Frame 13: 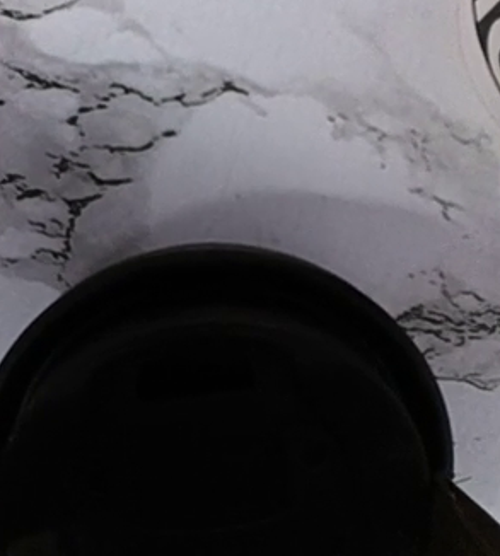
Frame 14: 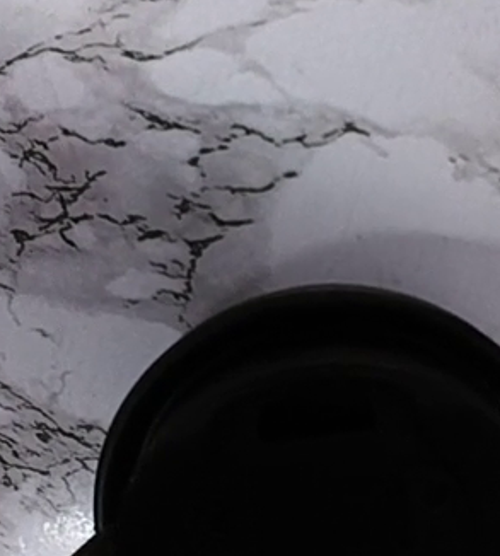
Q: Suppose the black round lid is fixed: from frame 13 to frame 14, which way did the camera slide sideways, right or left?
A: left
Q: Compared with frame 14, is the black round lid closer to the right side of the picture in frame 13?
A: no
